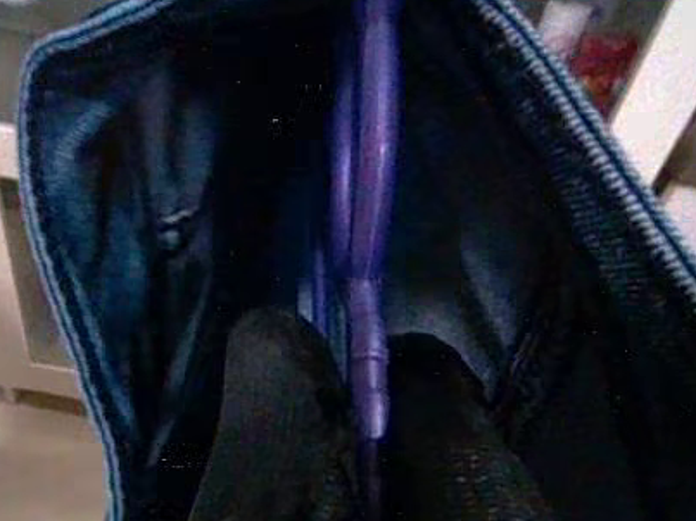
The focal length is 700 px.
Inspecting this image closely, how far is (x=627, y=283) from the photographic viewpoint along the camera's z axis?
80mm

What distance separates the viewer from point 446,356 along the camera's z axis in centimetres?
8.0

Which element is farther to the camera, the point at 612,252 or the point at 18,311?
the point at 18,311

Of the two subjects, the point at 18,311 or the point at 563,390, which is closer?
the point at 563,390

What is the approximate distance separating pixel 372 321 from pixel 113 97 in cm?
4.8

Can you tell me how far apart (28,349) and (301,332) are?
937mm

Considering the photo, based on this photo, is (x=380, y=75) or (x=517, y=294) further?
(x=517, y=294)

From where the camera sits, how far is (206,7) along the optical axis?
88 millimetres

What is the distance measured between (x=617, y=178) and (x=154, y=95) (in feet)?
0.207

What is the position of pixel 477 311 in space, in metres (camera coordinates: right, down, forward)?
(0.021, 0.009, 0.117)

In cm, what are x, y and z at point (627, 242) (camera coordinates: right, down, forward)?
(2.9, -0.2, 7.6)

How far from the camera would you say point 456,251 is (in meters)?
0.114

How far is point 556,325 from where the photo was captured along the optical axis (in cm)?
10.5

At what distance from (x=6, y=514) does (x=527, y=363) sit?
3.110 ft

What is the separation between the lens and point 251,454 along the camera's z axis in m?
0.064

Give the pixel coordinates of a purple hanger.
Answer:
(366,152)

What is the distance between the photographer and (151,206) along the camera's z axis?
0.111 metres

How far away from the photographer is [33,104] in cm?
8.8
